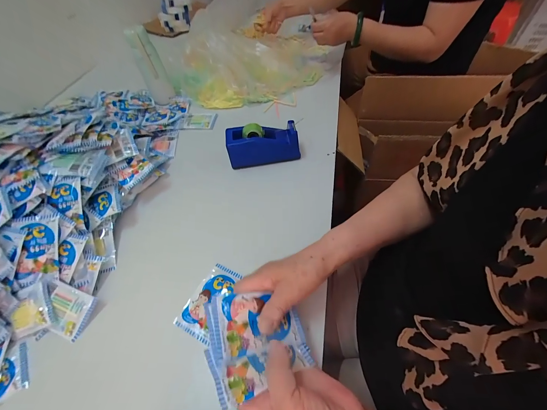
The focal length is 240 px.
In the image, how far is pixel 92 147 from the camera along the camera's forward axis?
1.447 feet

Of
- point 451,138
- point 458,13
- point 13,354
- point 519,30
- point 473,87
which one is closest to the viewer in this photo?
point 451,138

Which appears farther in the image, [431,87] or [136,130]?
[431,87]

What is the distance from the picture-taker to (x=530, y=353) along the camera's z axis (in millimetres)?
164

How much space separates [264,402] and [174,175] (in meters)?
0.459

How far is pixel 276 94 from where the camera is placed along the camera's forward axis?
2.223ft

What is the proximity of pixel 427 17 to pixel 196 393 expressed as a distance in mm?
940

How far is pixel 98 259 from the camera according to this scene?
393 mm

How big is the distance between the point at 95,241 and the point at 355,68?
1.042 metres

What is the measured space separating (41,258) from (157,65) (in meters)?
0.522

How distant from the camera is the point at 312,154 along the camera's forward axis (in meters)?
0.536

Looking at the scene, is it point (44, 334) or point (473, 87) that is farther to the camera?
point (473, 87)

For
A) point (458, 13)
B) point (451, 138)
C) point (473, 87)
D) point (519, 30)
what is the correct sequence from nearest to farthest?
point (451, 138) < point (458, 13) < point (473, 87) < point (519, 30)

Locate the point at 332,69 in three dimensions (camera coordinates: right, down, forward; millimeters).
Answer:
(180, -411, 735)

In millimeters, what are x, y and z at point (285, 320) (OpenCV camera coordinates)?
(15, 138, 290)

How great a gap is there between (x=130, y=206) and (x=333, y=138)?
45.6cm

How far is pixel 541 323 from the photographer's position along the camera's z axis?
0.170 metres

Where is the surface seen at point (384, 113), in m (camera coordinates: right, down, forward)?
(0.336, -0.277, 0.738)

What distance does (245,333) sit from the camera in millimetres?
265

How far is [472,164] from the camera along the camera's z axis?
259 mm

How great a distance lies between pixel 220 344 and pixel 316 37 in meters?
0.739

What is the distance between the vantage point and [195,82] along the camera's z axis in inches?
27.20
